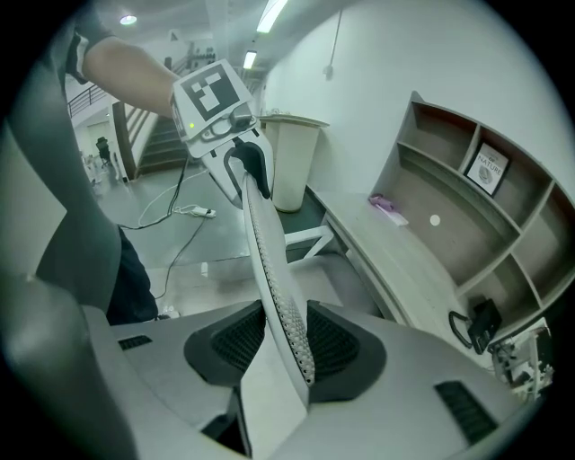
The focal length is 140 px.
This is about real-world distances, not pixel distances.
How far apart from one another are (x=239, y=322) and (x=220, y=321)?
0.49 inches

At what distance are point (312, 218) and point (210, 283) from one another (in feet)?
3.11

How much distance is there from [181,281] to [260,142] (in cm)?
91.4

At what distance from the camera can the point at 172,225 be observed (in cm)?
90.2

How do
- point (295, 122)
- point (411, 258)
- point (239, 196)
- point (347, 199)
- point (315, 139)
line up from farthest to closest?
1. point (315, 139)
2. point (295, 122)
3. point (347, 199)
4. point (411, 258)
5. point (239, 196)

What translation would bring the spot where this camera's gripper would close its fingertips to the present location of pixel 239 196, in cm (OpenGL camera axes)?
(-6.4, 10.5, -8.5)

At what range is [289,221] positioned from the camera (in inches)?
45.21

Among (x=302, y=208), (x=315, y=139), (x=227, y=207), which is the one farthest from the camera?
(x=302, y=208)

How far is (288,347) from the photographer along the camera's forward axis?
0.08 metres

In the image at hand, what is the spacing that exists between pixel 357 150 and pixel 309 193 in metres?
0.74

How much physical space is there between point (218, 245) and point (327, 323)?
945 millimetres

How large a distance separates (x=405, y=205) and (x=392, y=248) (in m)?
0.37

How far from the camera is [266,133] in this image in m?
1.29

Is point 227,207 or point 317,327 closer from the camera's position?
point 317,327

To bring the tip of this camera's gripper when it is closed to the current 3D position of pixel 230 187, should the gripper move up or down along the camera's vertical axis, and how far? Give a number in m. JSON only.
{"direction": "up", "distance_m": 0.116}

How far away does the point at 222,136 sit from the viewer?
147 millimetres

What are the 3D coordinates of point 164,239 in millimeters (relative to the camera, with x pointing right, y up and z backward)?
(-903, -58, -800)

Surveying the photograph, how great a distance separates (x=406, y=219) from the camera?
597mm

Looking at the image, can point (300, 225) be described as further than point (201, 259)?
Yes

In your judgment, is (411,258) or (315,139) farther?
(315,139)

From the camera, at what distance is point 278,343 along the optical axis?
8.3 centimetres

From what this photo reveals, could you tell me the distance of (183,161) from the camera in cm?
180.6

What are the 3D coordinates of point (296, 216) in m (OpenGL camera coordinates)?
(0.079, 0.140, -1.215)

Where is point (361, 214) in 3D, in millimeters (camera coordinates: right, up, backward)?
(333, 77, -561)

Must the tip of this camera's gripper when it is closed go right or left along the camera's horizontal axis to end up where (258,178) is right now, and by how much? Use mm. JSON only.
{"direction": "left", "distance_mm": 41}

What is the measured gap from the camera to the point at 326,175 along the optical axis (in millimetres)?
1206

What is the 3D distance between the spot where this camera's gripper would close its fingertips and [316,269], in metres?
0.61
